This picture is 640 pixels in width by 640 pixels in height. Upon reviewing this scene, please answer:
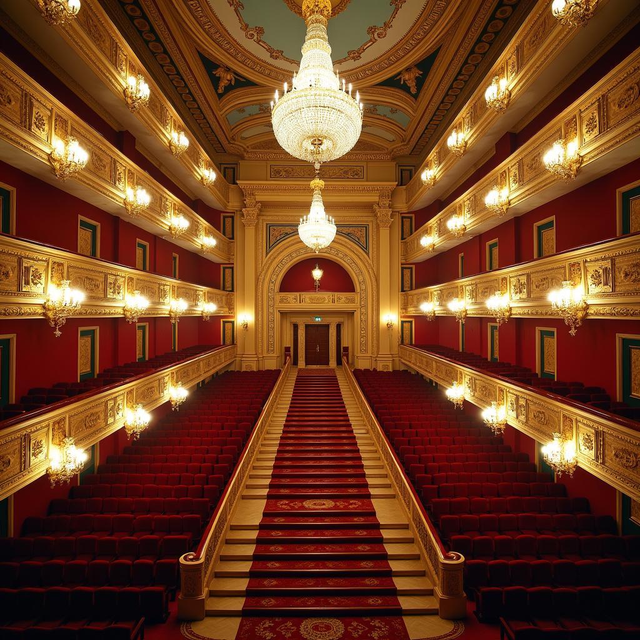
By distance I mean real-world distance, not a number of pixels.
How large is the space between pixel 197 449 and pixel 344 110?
25.9 ft

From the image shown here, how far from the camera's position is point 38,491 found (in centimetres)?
751

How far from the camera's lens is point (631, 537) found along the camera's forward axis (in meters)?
6.56

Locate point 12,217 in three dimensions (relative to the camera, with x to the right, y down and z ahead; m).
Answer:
(-5.22, -1.74, 6.84)

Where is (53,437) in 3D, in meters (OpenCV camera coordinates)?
(-3.91, 1.73, 5.90)

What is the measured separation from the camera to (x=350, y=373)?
53.8ft

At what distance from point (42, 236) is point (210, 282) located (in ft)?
35.6

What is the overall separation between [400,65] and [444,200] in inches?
231

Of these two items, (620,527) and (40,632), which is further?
(620,527)

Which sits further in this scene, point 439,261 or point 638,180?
point 439,261

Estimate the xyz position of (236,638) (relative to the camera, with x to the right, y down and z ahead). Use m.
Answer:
(-1.14, 4.35, 5.50)

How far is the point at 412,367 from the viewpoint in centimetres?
1689

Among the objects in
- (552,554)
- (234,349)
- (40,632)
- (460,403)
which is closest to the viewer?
(40,632)

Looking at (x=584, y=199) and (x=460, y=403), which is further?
(x=460, y=403)

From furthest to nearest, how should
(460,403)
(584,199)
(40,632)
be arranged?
(460,403) → (584,199) → (40,632)

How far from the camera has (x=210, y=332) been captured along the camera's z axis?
1820 centimetres

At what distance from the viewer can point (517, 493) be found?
319 inches

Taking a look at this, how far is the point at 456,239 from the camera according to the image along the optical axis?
13.0 meters

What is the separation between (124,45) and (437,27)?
8.57 m

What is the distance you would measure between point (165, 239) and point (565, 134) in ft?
35.9

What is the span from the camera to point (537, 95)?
8.68 meters

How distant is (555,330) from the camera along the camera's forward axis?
9094 mm

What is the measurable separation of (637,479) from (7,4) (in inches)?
439
